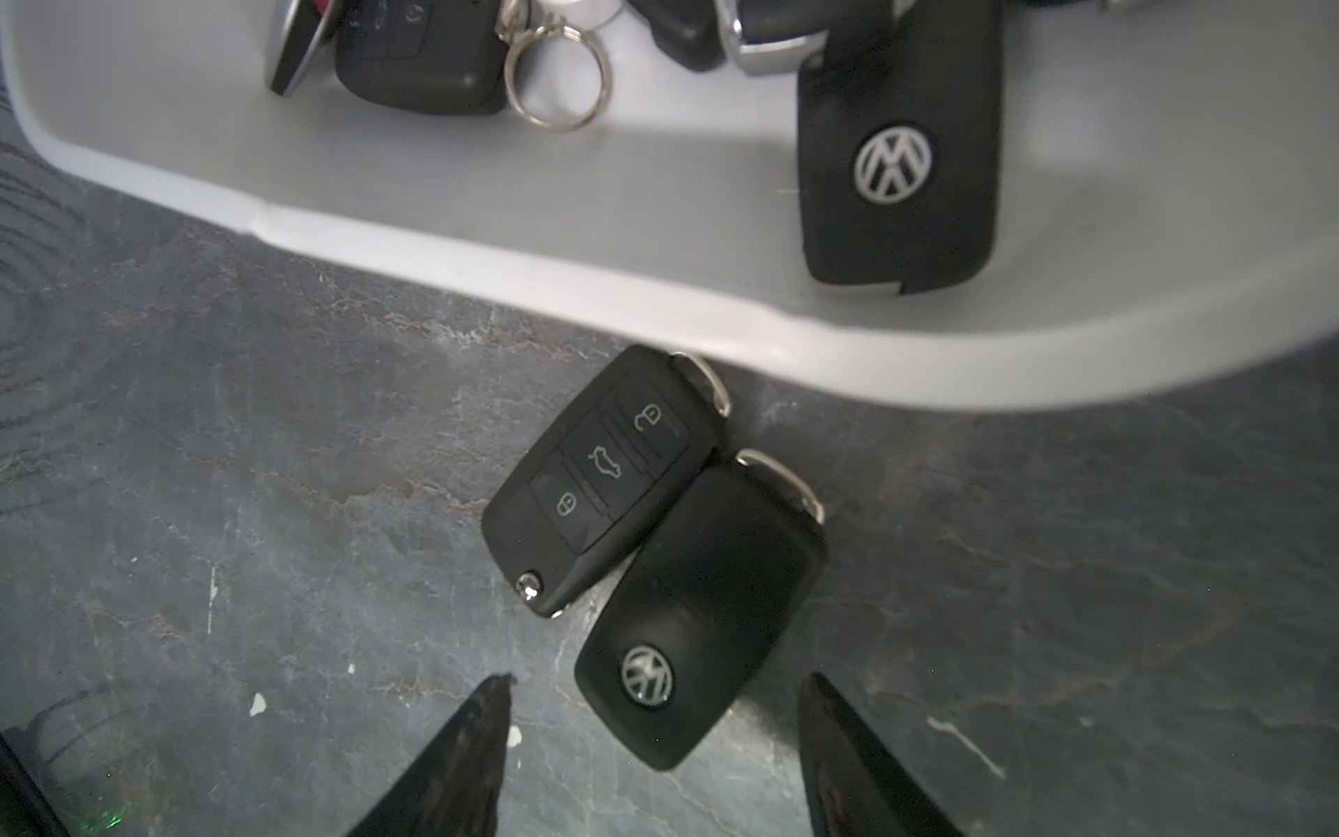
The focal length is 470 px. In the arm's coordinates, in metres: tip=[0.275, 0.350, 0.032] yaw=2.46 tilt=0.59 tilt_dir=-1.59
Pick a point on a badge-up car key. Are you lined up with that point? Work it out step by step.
Badge-up car key: pixel (700, 615)
Going straight down, the gripper lands at: (668, 670)
Offset right in the picture ≈ 0.007 m
Offset up in the picture ≈ 0.012 m
Picture right, in the arm's axes = (cos(yaw), sin(yaw)) = (cos(2.46), sin(2.46)) = (-0.777, 0.630)
Picture up, in the arm's axes = (-sin(yaw), cos(yaw)) = (-0.630, -0.777)
Move = offset right · picture right + offset up · picture up = 0.007 · (-0.777, 0.630) + 0.012 · (-0.630, -0.777) = (-0.013, -0.005) m
Target = tip + move = (0.275, 0.350) + (-0.013, -0.005) = (0.262, 0.345) m
Distance to move = √((-0.013)² + (-0.005)²) = 0.014 m
Lined up (within 0.02 m)? 0.014 < 0.02, so yes
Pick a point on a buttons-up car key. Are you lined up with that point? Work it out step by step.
Buttons-up car key: pixel (606, 478)
Going straight down, the gripper lands at: (668, 670)
Offset right in the picture ≈ -0.014 m
Offset up in the picture ≈ 0.038 m
Picture right, in the arm's axes = (cos(yaw), sin(yaw)) = (cos(2.46), sin(2.46)) = (-0.777, 0.630)
Picture up, in the arm's axes = (-sin(yaw), cos(yaw)) = (-0.630, -0.777)
Move = offset right · picture right + offset up · picture up = -0.014 · (-0.777, 0.630) + 0.038 · (-0.630, -0.777) = (-0.013, -0.038) m
Target = tip + move = (0.275, 0.350) + (-0.013, -0.038) = (0.262, 0.312) m
Distance to move = √((-0.013)² + (-0.038)²) = 0.040 m
Lined up (within 0.02 m)? 0.040 ≥ 0.02, so no
